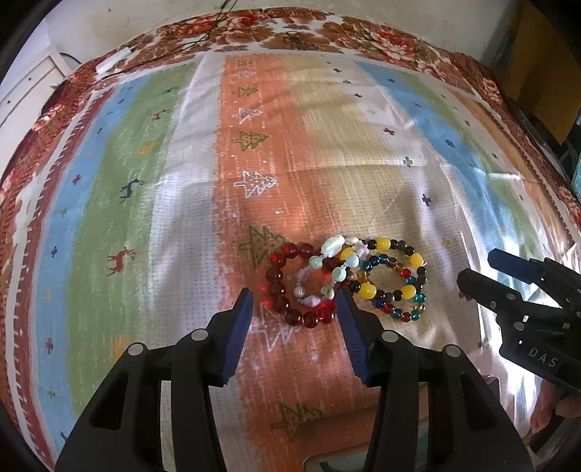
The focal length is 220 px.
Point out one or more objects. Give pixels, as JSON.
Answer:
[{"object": "red bracelet", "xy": [291, 291]}, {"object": "multicoloured bracelet", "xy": [392, 280]}]

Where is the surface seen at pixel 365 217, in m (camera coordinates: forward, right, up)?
(0.207, 0.069, 0.021)

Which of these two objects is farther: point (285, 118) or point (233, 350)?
point (285, 118)

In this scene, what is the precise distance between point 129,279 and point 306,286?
15.5 centimetres

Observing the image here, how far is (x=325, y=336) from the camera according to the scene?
15.7 cm

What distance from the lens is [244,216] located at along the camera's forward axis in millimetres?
197

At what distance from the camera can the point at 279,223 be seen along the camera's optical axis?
198 millimetres

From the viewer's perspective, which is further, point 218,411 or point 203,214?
point 203,214

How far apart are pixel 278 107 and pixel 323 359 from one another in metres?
0.307

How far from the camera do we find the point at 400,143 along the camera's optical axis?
0.857ft

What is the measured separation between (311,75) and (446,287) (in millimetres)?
404

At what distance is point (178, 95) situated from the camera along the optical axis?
28.3cm

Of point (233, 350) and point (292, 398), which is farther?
point (292, 398)

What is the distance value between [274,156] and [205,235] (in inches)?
4.52

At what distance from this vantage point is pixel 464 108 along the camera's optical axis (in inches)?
16.35

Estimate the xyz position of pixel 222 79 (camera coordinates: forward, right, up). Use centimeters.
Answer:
(30.8, -12.8, 28.5)

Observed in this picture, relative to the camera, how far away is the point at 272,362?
0.144 meters

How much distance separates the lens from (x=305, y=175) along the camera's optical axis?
0.223 m
